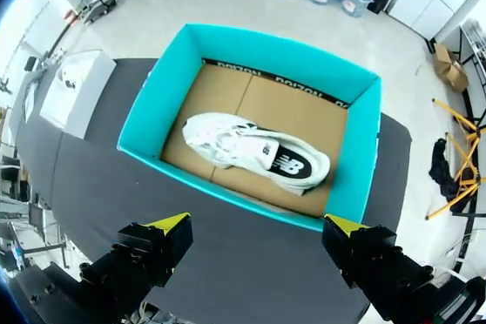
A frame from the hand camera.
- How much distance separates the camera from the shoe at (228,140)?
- 31.3 centimetres
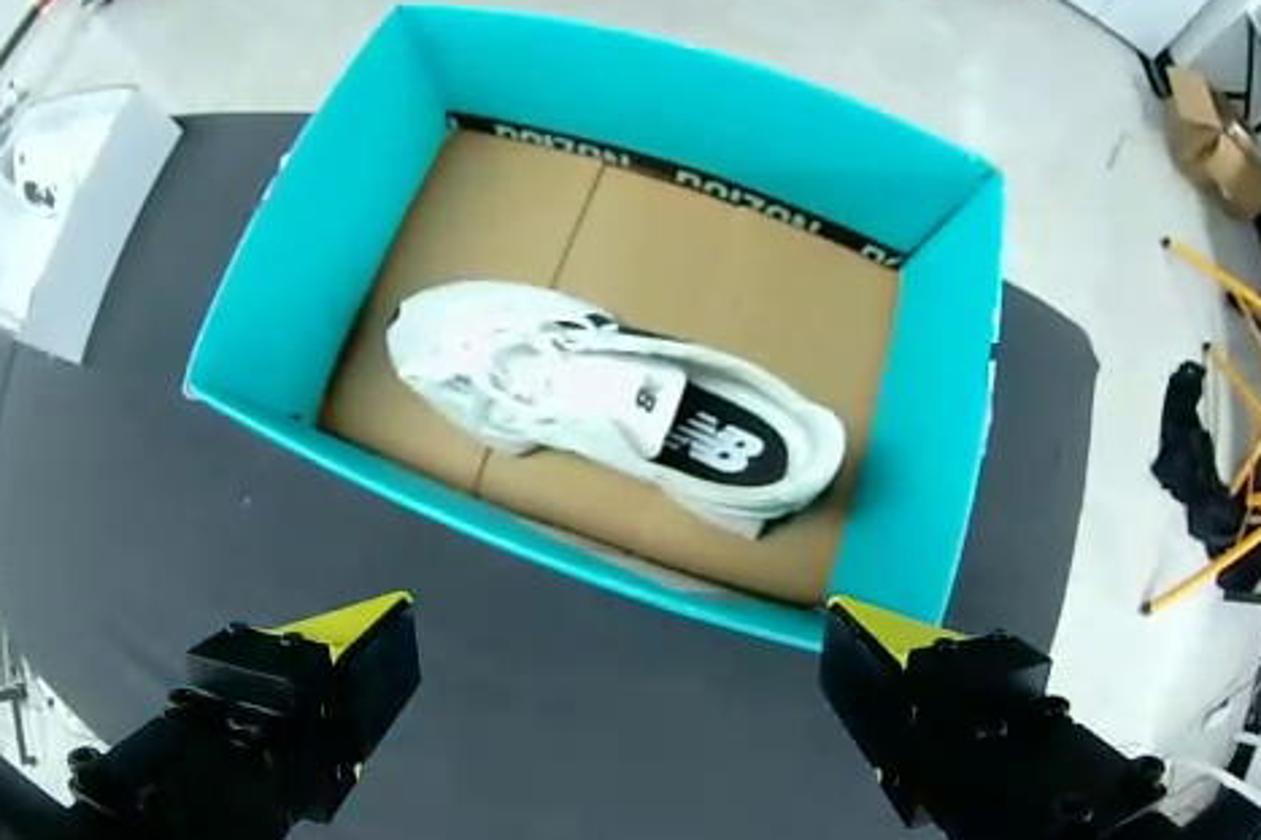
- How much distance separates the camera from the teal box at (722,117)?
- 32.9 centimetres
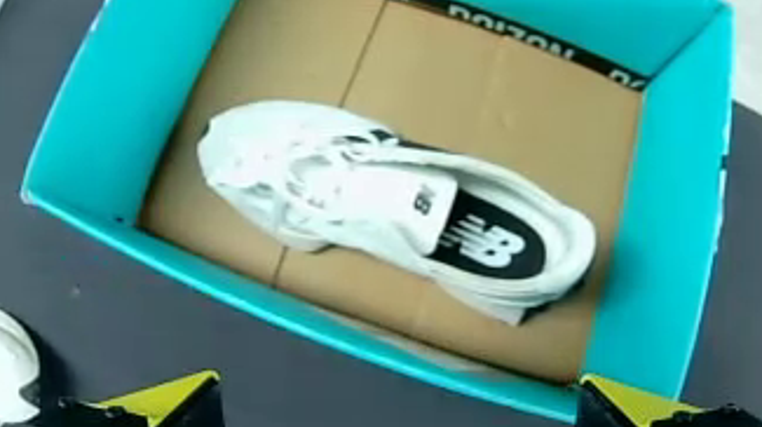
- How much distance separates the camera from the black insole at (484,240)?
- 34.1 centimetres
